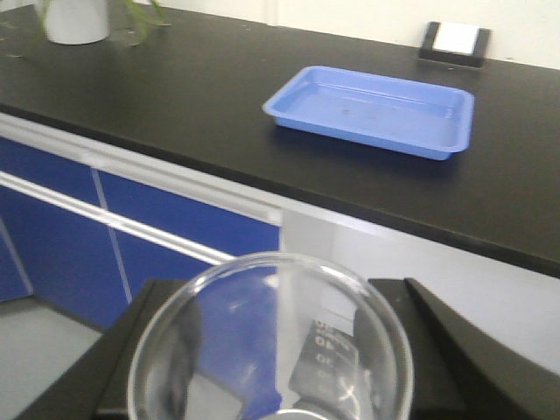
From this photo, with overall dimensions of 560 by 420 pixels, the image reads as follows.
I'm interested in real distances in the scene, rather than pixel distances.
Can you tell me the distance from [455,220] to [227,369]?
1.630 ft

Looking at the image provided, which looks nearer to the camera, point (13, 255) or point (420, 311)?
point (420, 311)

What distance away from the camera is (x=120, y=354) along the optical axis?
0.09 meters

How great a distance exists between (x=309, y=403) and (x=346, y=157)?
576 mm

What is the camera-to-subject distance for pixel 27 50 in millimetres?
1019

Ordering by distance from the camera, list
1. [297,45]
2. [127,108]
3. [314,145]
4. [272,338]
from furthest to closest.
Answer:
[297,45] → [127,108] → [314,145] → [272,338]

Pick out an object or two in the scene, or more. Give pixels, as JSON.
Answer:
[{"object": "beaker", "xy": [273, 348]}]

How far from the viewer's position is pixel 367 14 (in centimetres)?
115.0

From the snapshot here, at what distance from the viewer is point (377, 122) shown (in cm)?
77.0

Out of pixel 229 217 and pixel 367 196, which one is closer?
pixel 367 196

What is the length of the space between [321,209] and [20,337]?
1.06 meters

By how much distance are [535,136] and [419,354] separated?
781mm

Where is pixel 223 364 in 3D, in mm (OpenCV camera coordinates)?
(-15, 45, 117)

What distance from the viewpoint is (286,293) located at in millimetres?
113

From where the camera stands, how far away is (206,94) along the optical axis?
0.84 m

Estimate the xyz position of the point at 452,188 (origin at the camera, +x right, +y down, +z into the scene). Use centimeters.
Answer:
(24.1, -1.0, 60.9)

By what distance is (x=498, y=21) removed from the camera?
1.04 meters

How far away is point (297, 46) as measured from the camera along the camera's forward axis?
1.10 metres
